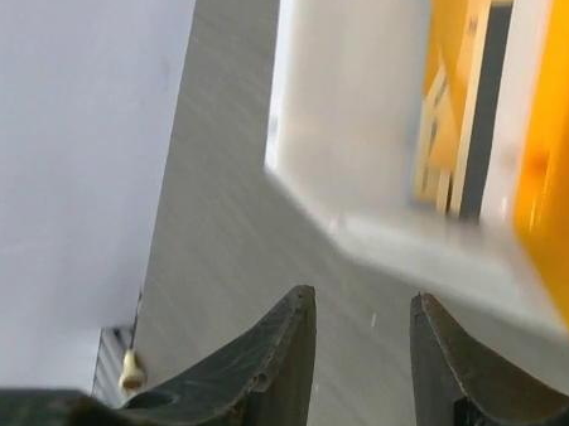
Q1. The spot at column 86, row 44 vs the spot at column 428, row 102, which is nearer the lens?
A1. the spot at column 428, row 102

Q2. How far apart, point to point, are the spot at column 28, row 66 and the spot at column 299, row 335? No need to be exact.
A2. roughly 46cm

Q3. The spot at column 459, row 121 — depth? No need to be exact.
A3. roughly 22cm

